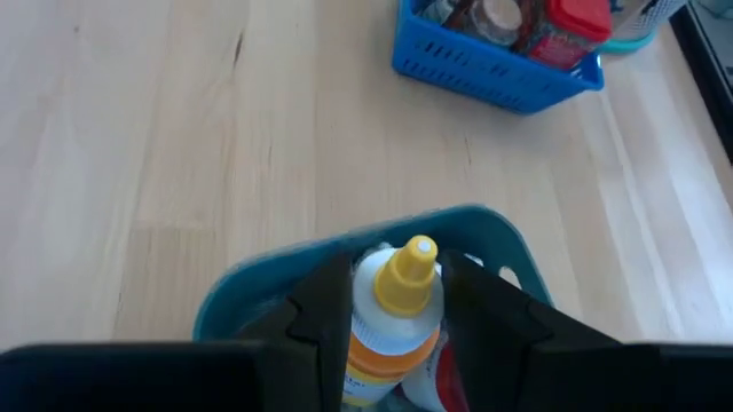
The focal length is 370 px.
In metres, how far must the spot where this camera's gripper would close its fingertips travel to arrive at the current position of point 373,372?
0.03

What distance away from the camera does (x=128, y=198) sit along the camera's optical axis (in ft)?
0.63

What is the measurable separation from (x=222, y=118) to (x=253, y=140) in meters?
0.02

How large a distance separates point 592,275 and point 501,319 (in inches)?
9.83

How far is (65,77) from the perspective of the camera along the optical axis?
20.3cm

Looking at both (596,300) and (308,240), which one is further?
(596,300)

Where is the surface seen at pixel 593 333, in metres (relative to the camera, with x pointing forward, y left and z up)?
(0.061, -0.038, -0.021)

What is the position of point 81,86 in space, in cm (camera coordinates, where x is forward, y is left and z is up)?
(20.4, 15.6, 6.5)

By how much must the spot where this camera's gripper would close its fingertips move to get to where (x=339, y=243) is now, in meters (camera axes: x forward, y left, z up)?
(0.050, 0.021, 0.002)

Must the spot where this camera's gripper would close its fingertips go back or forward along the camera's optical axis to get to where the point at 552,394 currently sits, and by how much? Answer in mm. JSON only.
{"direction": "back", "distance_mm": 56}

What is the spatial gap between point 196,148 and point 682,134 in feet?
1.45

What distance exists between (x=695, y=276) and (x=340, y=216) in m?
0.30

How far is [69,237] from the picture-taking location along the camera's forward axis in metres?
0.18

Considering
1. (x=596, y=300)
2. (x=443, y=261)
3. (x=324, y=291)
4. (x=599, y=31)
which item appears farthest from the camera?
(x=596, y=300)

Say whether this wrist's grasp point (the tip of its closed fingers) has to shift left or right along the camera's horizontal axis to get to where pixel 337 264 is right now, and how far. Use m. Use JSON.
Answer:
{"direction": "left", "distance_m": 0.017}

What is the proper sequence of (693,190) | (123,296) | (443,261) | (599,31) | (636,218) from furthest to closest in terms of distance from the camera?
1. (693,190)
2. (636,218)
3. (599,31)
4. (123,296)
5. (443,261)

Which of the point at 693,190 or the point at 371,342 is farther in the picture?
the point at 693,190

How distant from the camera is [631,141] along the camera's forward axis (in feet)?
1.11

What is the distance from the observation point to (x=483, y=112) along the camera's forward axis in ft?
0.96

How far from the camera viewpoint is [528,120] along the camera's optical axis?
305 mm

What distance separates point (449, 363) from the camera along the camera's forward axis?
144 mm

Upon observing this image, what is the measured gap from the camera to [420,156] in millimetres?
259

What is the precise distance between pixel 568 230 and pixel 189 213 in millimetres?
259

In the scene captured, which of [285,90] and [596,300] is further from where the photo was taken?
[596,300]

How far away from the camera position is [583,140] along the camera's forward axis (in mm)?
319

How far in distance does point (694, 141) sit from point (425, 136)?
30.5cm

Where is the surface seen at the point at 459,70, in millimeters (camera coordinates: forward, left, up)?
(260, -67, 94)
